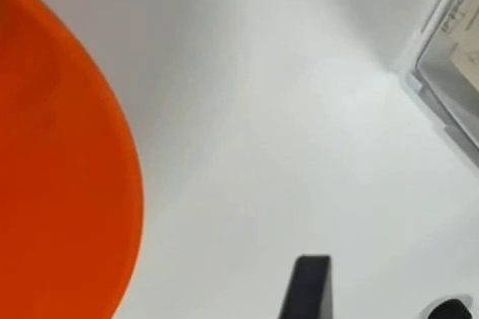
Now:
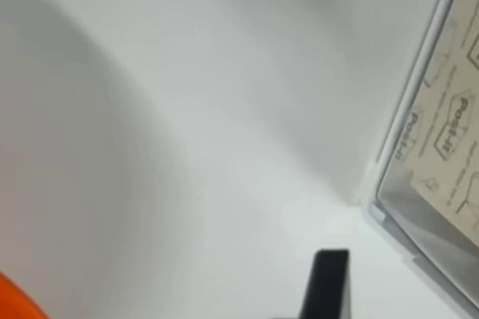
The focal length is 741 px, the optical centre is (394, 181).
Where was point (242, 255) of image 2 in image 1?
[280, 101]
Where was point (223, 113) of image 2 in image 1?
out of view
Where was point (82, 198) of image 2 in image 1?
[141, 13]
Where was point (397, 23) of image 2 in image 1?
out of view
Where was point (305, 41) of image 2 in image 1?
out of view
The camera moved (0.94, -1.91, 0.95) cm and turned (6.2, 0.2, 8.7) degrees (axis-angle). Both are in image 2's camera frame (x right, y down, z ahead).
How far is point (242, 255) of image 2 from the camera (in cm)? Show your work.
In image 1: (280, 101)
Lens distortion: small
With the camera's turn undone = (280, 101) rotated by (-6.2, -0.2, -8.7) degrees = (273, 199)
Parallax in y = 199 - 255 = -56 px
Pixels from centre = 199 - 181 = 18 px
Depth = (focal length * move down - pixels from centre * move ahead) / parallax = (741 * (-1.91) - 18 * 0.95) / (-56) = (-1415.31 - 17.1) / (-56) = -1432.41 / (-56) = 25.6 cm
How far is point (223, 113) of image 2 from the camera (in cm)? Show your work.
In image 1: out of view, so can't triangulate
Depth by eye ~ 22.7 cm
